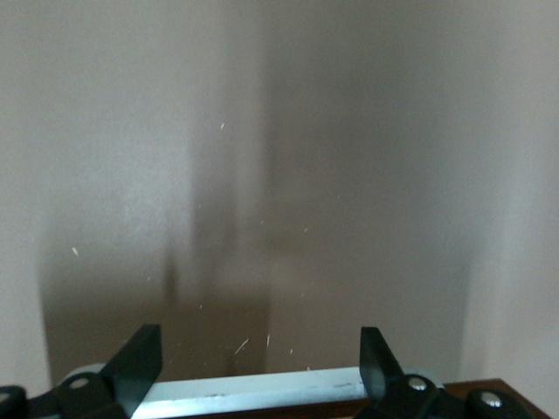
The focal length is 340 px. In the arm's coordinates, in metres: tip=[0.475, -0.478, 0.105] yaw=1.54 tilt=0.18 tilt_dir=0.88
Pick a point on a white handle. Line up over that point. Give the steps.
White handle: pixel (261, 391)
Spot straight below the gripper: (249, 263)
Error right in the image ≈ -0.002 m
Error up in the image ≈ -0.006 m
Image right, in the arm's axes = (cos(yaw), sin(yaw)) = (cos(1.54), sin(1.54)) = (0.031, 1.000)
Image up, in the arm's axes = (-sin(yaw), cos(yaw)) = (-1.000, 0.031)
Move = error right × image right + error up × image up = -0.002 × (0.031, 1.000) + (-0.006) × (-1.000, 0.031) = (0.006, -0.002) m
Goal = tip + move = (0.475, -0.478) + (0.006, -0.002) = (0.481, -0.480) m
Distance to move = √(0.006² + (-0.002)²) = 0.006 m
Lined up before moving (within 0.02 m)? 0.006 < 0.02, so yes
